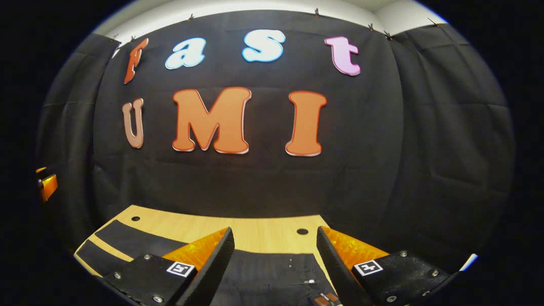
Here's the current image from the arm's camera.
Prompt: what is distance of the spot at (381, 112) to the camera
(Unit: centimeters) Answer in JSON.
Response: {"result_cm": 68.7}

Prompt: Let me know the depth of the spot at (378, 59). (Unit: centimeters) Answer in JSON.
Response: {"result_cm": 63.4}

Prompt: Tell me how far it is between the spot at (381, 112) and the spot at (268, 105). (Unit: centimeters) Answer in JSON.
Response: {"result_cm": 58.6}

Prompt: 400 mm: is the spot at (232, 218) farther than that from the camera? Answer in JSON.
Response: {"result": true}

